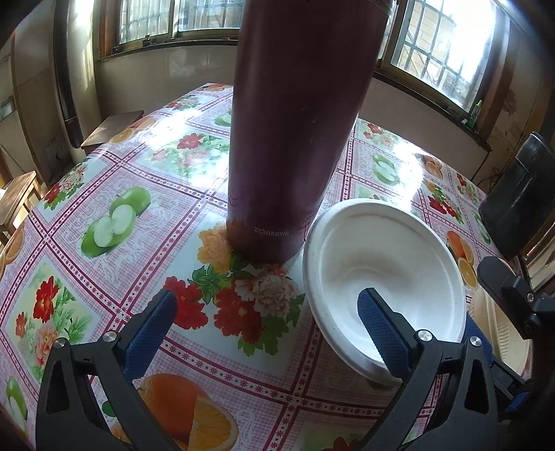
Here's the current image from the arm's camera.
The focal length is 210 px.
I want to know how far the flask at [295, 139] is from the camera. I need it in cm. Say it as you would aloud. eight centimetres
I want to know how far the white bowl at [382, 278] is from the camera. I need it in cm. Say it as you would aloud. sixteen centimetres
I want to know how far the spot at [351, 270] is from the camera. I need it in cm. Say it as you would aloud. sixteen centimetres
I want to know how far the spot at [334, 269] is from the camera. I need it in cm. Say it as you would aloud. fourteen centimetres
